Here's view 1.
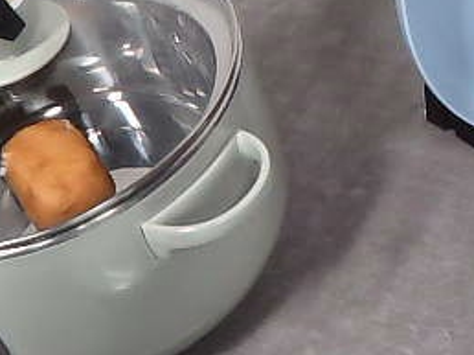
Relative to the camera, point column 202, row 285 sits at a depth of 418 mm.
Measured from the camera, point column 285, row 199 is 488 mm away.
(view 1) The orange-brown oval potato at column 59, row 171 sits 457 mm from the camera.
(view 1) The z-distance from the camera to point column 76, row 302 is 390 mm.
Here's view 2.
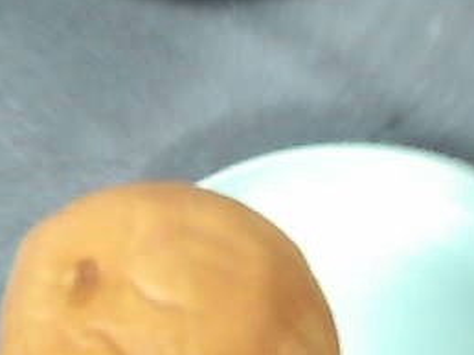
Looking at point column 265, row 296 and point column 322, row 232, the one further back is point column 322, row 232.
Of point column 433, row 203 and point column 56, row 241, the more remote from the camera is point column 433, row 203.
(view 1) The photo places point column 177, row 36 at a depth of 500 mm.
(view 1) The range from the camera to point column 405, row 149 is 543 mm.
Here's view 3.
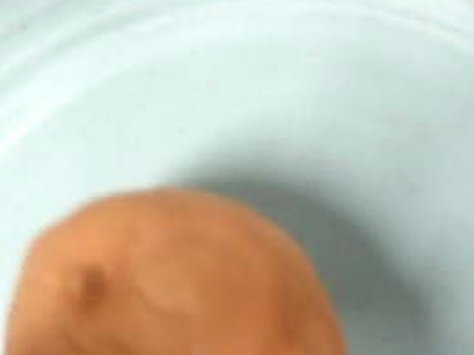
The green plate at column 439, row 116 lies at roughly 143 mm from the camera.
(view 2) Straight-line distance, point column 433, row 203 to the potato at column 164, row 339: 217 mm.
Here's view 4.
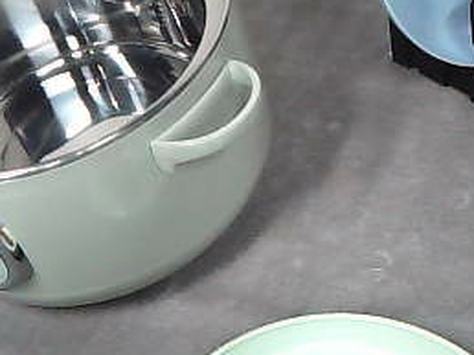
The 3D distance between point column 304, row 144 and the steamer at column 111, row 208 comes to 182 mm.
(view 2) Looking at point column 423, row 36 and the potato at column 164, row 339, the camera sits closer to the potato at column 164, row 339.
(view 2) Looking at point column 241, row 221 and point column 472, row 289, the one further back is point column 472, row 289.
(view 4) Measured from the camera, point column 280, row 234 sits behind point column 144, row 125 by 100 mm.
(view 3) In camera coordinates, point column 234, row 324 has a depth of 107 mm.
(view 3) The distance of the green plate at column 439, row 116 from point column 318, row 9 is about 27 mm.
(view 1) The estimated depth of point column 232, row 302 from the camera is 449 mm.
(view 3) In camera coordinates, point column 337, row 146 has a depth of 145 mm.
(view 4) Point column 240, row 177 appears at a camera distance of 490 mm.
